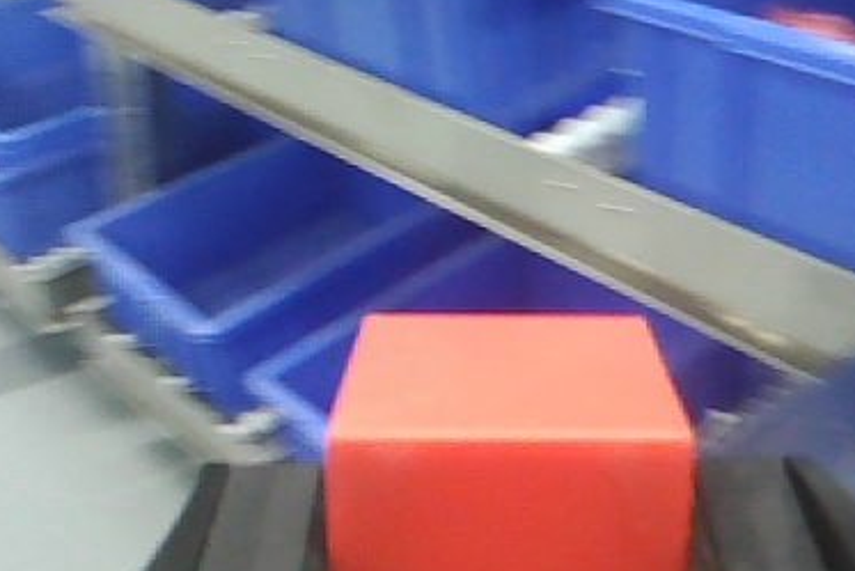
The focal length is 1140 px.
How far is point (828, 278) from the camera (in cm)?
75.2
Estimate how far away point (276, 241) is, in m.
1.781
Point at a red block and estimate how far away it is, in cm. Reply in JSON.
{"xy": [505, 521], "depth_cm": 10.8}
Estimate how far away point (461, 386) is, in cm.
11.6
